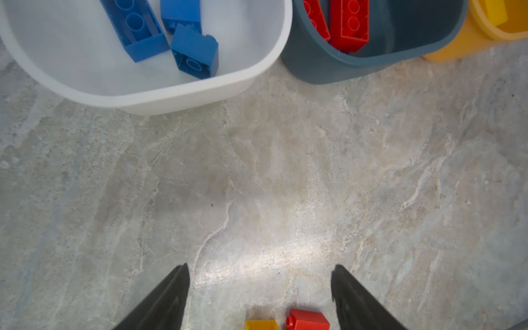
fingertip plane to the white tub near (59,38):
4 inches
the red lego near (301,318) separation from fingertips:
5 inches
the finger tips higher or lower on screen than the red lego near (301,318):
higher
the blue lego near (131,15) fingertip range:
8 inches
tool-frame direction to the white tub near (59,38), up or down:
up
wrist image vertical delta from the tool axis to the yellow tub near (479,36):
5 inches up
